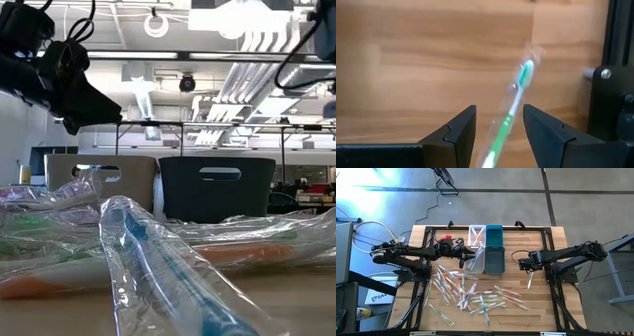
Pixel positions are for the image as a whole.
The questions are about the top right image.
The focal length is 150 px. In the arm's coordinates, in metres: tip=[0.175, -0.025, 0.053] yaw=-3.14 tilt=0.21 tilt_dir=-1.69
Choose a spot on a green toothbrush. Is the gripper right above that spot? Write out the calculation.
Green toothbrush: at (515, 105)
Spot straight below the gripper: (495, 90)
Error right in the picture ≈ 0.024 m
Error up in the picture ≈ -0.017 m
Picture right, in the arm's axes = (cos(yaw), sin(yaw)) = (cos(-3.14), sin(-3.14)) = (-1.000, -0.002)
Picture up, in the arm's axes = (-sin(yaw), cos(yaw)) = (0.002, -1.000)
Move = error right × picture right + error up × picture up = 0.024 × (-1.000, -0.002) + (-0.017) × (0.002, -1.000) = (-0.024, 0.017) m
Target = tip + move = (0.175, -0.025) + (-0.024, 0.017) = (0.151, -0.008) m
Length of the move = √((-0.024)² + 0.017²) = 0.029 m
Lined up (within 0.02 m)? 0.029 ≥ 0.02, so no
